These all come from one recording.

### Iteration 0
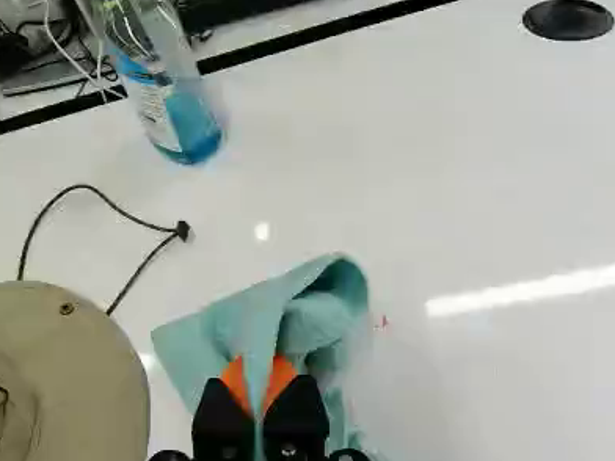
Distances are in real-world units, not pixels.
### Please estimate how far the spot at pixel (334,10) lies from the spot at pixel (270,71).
13.9 centimetres


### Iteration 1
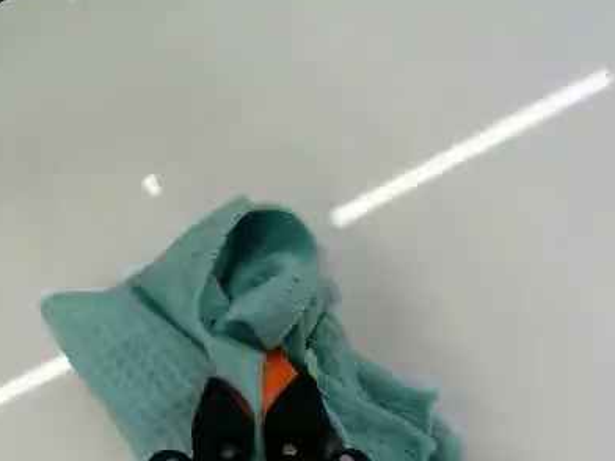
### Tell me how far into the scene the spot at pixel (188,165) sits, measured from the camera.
27.2 centimetres

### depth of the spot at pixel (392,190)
25.2 centimetres


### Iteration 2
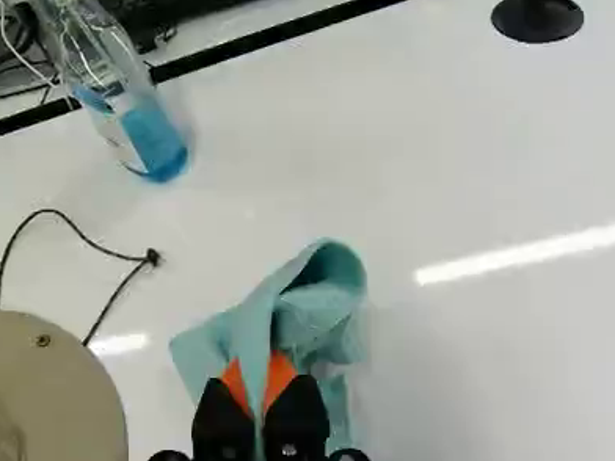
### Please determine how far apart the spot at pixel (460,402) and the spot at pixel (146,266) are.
29.3 centimetres

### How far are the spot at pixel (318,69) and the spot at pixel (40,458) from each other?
48.2 centimetres

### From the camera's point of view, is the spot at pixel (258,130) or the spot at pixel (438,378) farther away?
the spot at pixel (258,130)

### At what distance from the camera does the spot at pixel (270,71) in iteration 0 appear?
51.5 centimetres

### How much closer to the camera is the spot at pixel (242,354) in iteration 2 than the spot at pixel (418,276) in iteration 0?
16.2 centimetres

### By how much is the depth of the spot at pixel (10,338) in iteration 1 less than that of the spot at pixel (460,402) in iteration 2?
4.4 centimetres

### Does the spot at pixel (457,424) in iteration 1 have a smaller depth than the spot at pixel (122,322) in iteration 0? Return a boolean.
true

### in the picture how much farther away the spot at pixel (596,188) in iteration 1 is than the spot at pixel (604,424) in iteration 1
5.8 centimetres

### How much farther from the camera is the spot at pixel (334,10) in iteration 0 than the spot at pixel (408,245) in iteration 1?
34.2 centimetres

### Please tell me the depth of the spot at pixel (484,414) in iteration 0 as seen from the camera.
23.4 centimetres

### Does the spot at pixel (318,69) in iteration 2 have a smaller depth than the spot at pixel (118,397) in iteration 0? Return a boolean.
false

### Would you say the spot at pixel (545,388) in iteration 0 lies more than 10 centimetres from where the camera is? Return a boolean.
true

